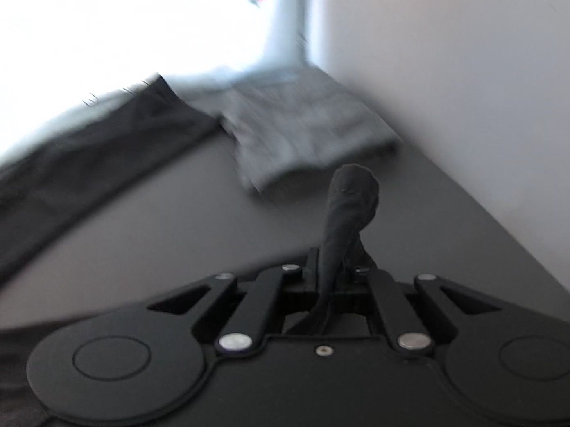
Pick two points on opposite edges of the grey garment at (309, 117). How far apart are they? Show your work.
Physical size: about 19.6 cm
Endpoints: (237, 142), (361, 100)
Apparent size = sqrt((361 - 237)^2 + (142 - 100)^2) = 131 px
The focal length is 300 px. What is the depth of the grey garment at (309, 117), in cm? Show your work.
Depth = focal length * physical size / apparent size = 300 * 19.6 / 131 = 44.9 cm
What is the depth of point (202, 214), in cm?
36.8
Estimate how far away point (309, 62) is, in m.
0.702
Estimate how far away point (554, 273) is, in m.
0.314
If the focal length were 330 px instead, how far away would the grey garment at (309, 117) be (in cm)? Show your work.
Depth = focal length * physical size / apparent size = 330 * 19.6 / 131 = 49.4 cm
